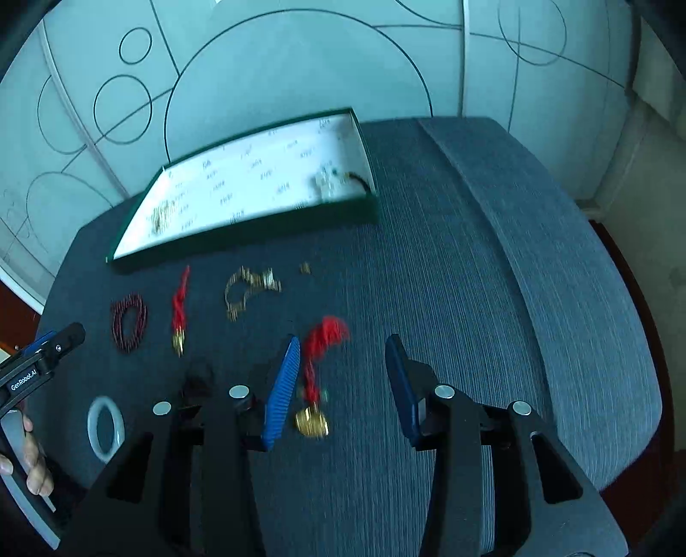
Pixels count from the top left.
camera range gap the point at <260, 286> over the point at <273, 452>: 7.3 centimeters.
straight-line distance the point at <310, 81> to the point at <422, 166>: 23.4 centimeters.
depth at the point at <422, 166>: 27.3 centimeters.
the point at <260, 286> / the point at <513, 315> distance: 20.3 centimeters.
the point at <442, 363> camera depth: 15.8 centimeters.
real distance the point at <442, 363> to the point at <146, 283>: 30.5 centimeters.
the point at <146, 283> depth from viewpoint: 24.1 centimeters.
